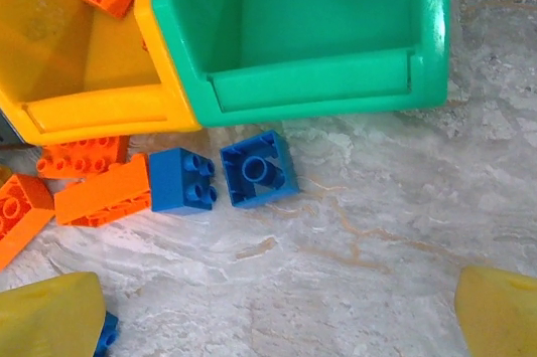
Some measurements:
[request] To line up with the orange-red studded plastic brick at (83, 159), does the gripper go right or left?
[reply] Left
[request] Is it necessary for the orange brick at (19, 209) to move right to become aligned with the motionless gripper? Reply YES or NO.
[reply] YES
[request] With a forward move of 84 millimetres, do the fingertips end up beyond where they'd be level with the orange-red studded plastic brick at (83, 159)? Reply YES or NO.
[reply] NO
